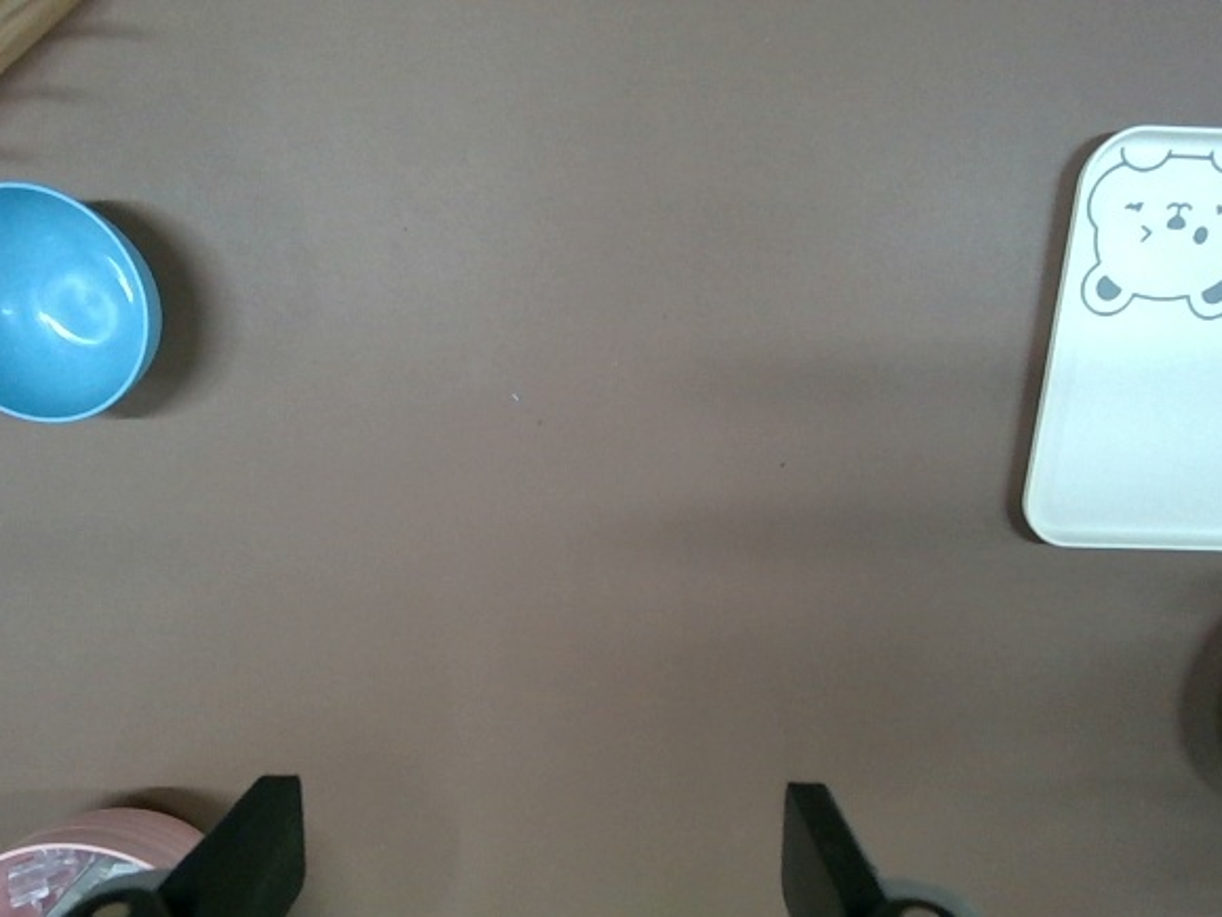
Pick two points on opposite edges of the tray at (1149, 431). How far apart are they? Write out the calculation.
Actual span: about 27.2 cm
Edge pixels: (1144, 127), (1144, 547)
Apparent span = 547 - 127 = 420 px
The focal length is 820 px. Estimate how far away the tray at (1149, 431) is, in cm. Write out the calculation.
Distance = focal length * actual span / apparent span = 820 * 27.2 / 420 = 53.1 cm
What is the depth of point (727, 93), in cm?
49.3
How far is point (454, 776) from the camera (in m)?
0.610
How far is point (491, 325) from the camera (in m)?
0.527
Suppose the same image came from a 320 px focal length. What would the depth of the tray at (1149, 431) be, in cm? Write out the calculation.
Distance = focal length * actual span / apparent span = 320 * 27.2 / 420 = 20.7 cm
